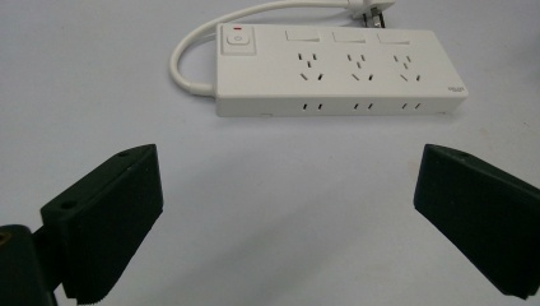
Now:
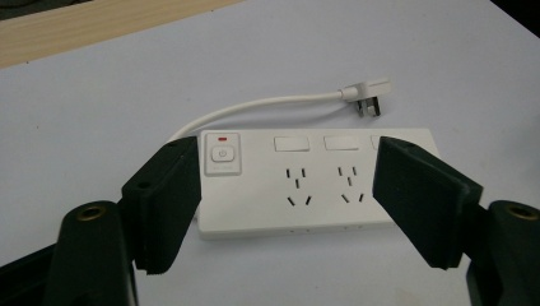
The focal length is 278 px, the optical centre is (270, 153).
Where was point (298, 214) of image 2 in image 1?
[311, 86]
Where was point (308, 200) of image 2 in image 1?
[320, 77]
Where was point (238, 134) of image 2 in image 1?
[252, 26]
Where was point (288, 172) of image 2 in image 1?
[300, 56]
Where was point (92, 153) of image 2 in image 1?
[113, 48]
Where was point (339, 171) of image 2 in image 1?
[348, 57]
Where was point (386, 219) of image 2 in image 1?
[395, 94]
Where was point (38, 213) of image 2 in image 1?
[64, 91]
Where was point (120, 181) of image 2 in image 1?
[140, 70]
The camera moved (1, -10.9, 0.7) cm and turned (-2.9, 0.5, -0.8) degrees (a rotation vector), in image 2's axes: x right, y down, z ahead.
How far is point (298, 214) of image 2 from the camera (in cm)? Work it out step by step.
Same point in image 1: (311, 86)
Lens distortion: small
Without the rotation = (311, 86) rotated by (2.9, -0.5, 0.8) degrees = (310, 72)
Disparity in y = 72 - 214 = -142 px
Pixels from centre = 72 - 153 = -81 px
Depth = (focal length * move down - pixels from centre * move ahead) / disparity = (278 * (-10.9) - (-81) * 0.7) / (-142) = (-3030.2 - (-56.7)) / (-142) = -2973.5 / (-142) = 20.9 cm
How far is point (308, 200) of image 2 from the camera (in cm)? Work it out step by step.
Same point in image 1: (320, 77)
Lens distortion: small
Without the rotation = (320, 77) rotated by (2.9, -0.5, 0.8) degrees = (319, 62)
Disparity in y = 62 - 200 = -138 px
Pixels from centre = 62 - 153 = -91 px
Depth = (focal length * move down - pixels from centre * move ahead) / disparity = (278 * (-10.9) - (-91) * 0.7) / (-138) = (-3030.2 - (-63.7)) / (-138) = -2966.5 / (-138) = 21.5 cm
